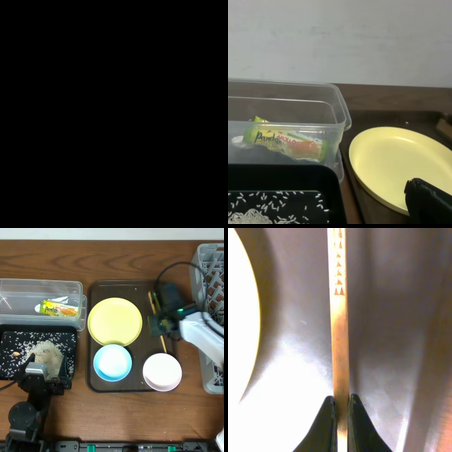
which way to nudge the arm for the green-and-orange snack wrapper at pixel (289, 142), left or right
left
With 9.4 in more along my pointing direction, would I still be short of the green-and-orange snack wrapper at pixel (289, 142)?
no
